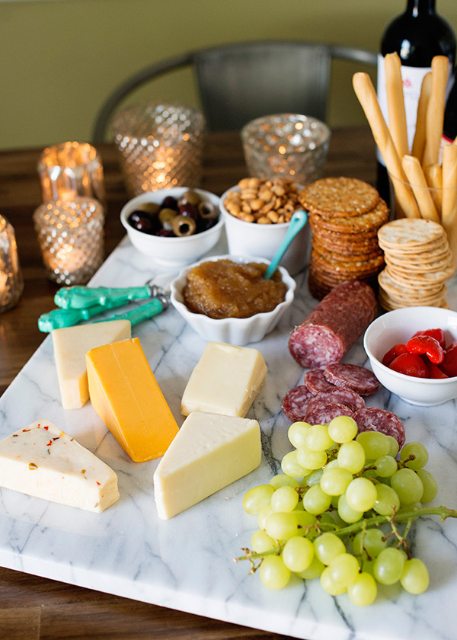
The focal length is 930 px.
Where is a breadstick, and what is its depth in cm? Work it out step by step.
Pixel: (385, 142)
Endpoints: (359, 72), (413, 216)
Size in pixels = sqrt((413 - 359)^2 + (216 - 72)^2) = 154 px
Actual size ≈ 14.9 cm
Depth = focal length * actual size / size in pixels = 930 * 14.9 / 154 = 90.0 cm
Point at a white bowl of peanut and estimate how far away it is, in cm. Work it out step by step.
Pixel: (264, 220)
Endpoints: (234, 186), (304, 267)
Size in pixels = sqrt((304 - 234)^2 + (267 - 186)^2) = 107 px
Actual size ≈ 11.1 cm
Depth = focal length * actual size / size in pixels = 930 * 11.1 / 107 = 96.5 cm
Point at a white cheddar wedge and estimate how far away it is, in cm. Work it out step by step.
Pixel: (205, 460)
Endpoints: (155, 501), (256, 420)
Size in pixels = sqrt((256 - 155)^2 + (501 - 420)^2) = 129 px
Actual size ≈ 10.4 cm
Depth = focal length * actual size / size in pixels = 930 * 10.4 / 129 = 75.0 cm
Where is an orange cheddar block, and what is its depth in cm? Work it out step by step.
Pixel: (130, 398)
Endpoints: (104, 345), (158, 456)
Size in pixels = sqrt((158 - 104)^2 + (456 - 345)^2) = 123 px
Actual size ≈ 10.5 cm
Depth = focal length * actual size / size in pixels = 930 * 10.5 / 123 = 79.4 cm
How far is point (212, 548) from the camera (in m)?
0.72
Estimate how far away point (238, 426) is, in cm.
75.9
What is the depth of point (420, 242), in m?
0.85
